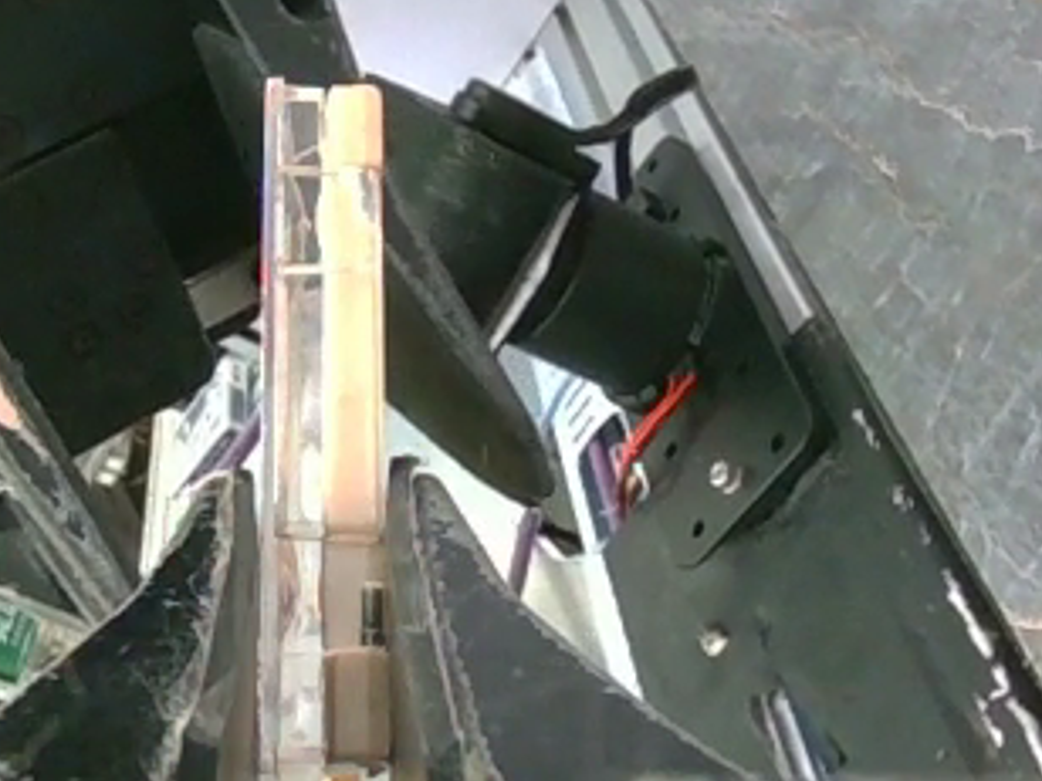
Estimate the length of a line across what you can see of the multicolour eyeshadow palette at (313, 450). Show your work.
Real span ~ 1.1 cm
Edge pixels: (261, 451), (383, 450)
Span in pixels = sqrt((383 - 261)**2 + (451 - 450)**2) = 122 px
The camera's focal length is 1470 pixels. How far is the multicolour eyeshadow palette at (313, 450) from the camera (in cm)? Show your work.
Distance from the camera = focal length * real span / span in pixels = 1470 * 1.1 / 122 = 13.3 cm
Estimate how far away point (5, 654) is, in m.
0.80
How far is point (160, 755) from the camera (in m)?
0.08
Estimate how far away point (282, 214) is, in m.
0.15
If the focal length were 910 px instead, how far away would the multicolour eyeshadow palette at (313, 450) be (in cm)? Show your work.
Distance from the camera = focal length * real span / span in pixels = 910 * 1.1 / 122 = 8.2 cm
